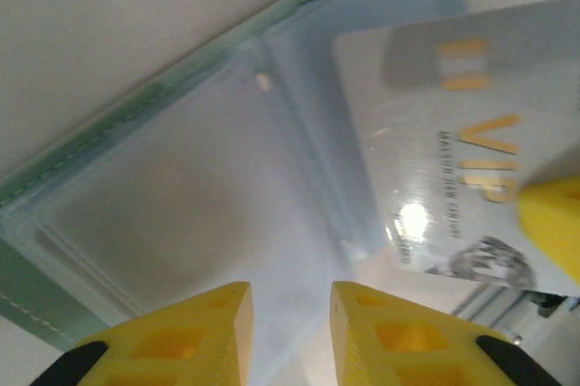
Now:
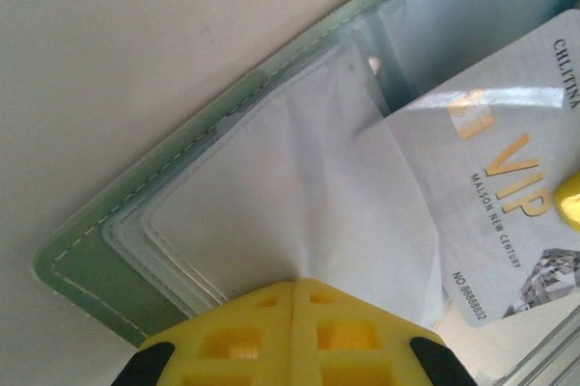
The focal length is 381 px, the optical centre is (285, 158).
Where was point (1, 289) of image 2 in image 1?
out of view
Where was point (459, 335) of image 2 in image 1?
[299, 364]
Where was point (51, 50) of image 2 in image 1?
out of view
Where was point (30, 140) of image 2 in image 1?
out of view
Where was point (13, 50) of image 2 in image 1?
out of view
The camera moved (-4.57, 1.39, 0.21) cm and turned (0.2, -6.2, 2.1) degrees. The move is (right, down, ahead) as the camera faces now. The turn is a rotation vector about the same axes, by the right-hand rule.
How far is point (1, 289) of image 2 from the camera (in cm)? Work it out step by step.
In image 1: out of view, so can't triangulate
Estimated depth: about 7.3 cm
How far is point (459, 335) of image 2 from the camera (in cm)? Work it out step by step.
In image 1: (299, 364)
Lens distortion: small
Corrected for the turn = (299, 364) rotated by (-0.2, 6.2, -2.1) degrees = (348, 367)
Disparity in x = 348 - 459 = -111 px
Pixels from centre = 348 - 285 = 63 px
Depth = (focal length * move right - pixels from centre * move ahead) / disparity = (381 * (-4.57) - 63 * 0.21) / (-111) = (-1741.17 - 13.23) / (-111) = -1754.4 / (-111) = 15.8 cm
